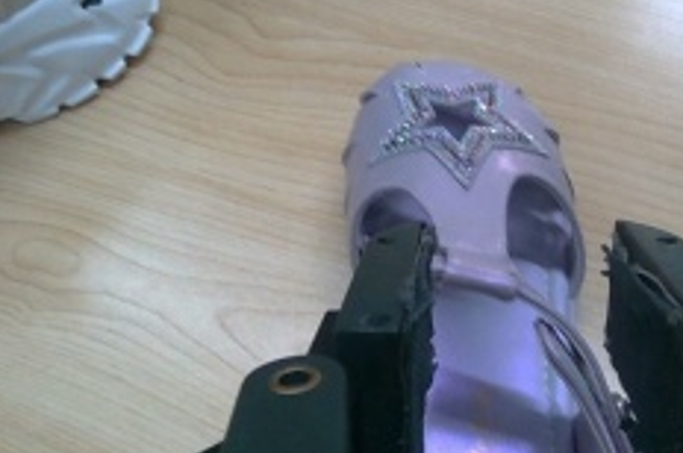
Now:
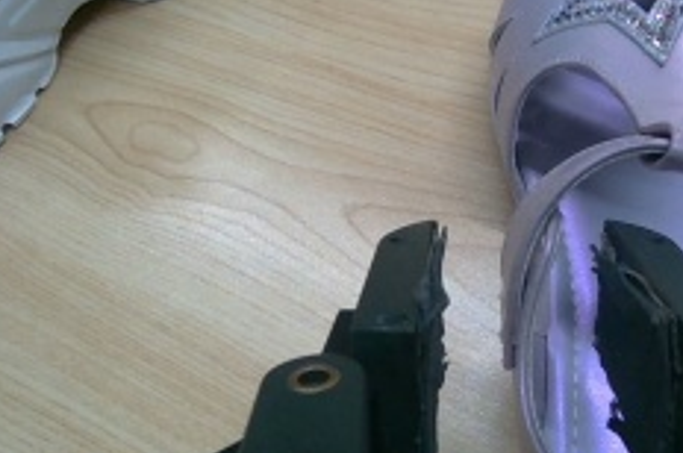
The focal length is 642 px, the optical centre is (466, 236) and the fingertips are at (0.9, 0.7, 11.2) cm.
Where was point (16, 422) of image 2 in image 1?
out of view
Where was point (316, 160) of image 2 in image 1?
[192, 268]
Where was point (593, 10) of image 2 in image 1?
[415, 139]
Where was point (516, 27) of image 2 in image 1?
[358, 151]
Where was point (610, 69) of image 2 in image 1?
[425, 193]
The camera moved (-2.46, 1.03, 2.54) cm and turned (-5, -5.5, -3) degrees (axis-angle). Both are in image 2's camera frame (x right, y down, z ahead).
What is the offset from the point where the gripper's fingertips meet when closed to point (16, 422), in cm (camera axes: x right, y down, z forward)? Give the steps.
Same point in image 1: out of view, so can't triangulate
Depth ≈ 16.0 cm
Right of the camera = (x − centre x) × depth ÷ focal length = (16 − 466) × 16.0 ÷ 642 = -11.2 cm
Down from the camera = (y − centre y) × depth ÷ focal length = (422 − 236) × 16.0 ÷ 642 = 4.6 cm
Offset = (right, down, depth) − fingertips = (-11.2, 4.6, 16.0) − (0.9, 0.7, 11.2) = (-12.1, 3.9, 4.8) cm
If I closed now, would that point be between the fingertips? no
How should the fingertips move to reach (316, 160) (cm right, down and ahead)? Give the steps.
Same point in image 1: (192, 268)
Lens distortion: small
Without the rotation = (192, 268) rotated by (5, 5.5, 3) degrees = (262, 199)
Disparity in x = 262 − 316 = -54 px
Pixels from centre = 262 − 466 = -204 px
Depth = (focal length × move right − pixels from centre × move ahead) ÷ disparity = (642 × (-2.46) − (-204) × 2.54) ÷ (-54) = (-1579.32 − (-518.16)) ÷ (-54) = -1061.16 ÷ (-54) = 19.7 cm
Right of the camera = (x − centre x) × depth ÷ focal length = (316 − 466) × 19.7 ÷ 642 = -4.6 cm
Down from the camera = (y − centre y) × depth ÷ focal length = (160 − 236) × 19.7 ÷ 642 = -2.3 cm
Offset = (right, down, depth) − fingertips = (-4.6, -2.3, 19.7) − (0.9, 0.7, 11.2) = (-5.5, -3.0, 8.5) cm
If I closed now, would that point be between the fingertips? no
